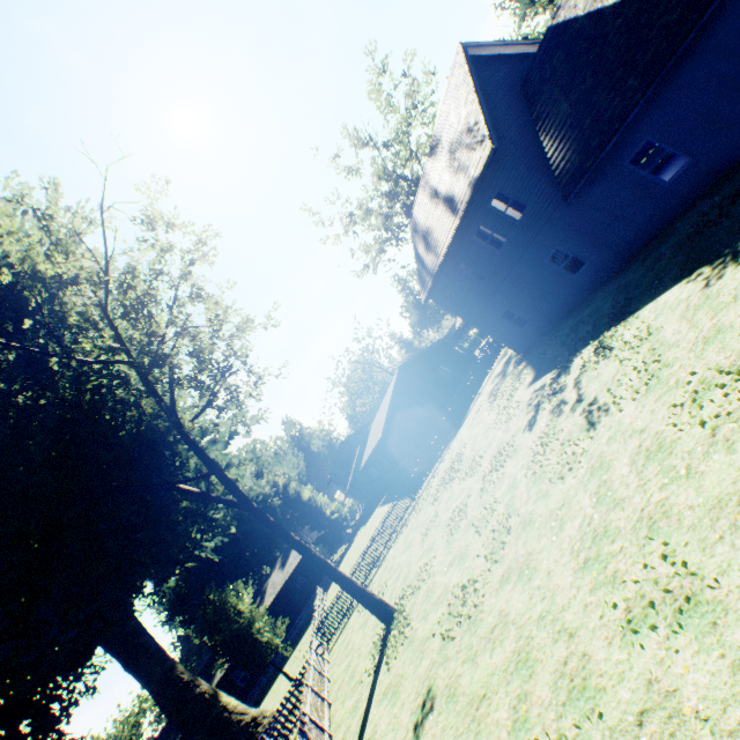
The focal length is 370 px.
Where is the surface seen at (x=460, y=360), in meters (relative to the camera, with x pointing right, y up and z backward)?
(8.88, 0.96, -36.22)

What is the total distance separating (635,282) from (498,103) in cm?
1017

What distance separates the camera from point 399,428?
1293 inches

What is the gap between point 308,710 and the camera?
1295 centimetres

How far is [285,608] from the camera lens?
133 ft

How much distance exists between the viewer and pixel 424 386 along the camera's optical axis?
34.7 m

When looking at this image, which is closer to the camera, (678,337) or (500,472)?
(678,337)

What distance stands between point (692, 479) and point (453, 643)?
6.65m

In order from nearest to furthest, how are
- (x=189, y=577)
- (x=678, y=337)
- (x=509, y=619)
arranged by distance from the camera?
(x=509, y=619) < (x=678, y=337) < (x=189, y=577)

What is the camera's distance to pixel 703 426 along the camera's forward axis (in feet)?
19.4

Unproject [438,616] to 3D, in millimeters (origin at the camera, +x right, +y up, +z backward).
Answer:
(1951, -7000, -10492)

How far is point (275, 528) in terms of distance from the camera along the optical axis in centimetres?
1487

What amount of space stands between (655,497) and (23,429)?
16.2m

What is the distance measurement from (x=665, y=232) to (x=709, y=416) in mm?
10186

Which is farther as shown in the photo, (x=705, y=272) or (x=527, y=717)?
(x=705, y=272)

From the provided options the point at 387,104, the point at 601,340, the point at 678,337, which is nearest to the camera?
the point at 678,337

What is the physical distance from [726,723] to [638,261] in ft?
46.3

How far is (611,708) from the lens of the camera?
4535mm

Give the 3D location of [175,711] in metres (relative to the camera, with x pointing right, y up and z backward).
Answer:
(-11.24, -19.71, -21.34)

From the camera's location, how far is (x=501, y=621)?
7.72 metres

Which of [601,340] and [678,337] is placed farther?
[601,340]

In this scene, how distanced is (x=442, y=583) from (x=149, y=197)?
17282mm

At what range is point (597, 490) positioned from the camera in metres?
7.46
